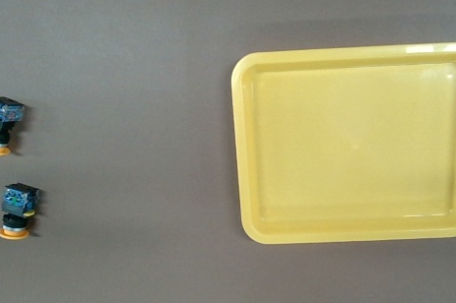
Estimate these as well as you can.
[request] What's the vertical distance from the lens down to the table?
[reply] 543mm
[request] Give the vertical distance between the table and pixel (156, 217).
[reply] 0mm
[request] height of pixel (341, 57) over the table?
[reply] 27mm
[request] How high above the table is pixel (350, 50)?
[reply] 27mm
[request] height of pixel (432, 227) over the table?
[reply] 20mm
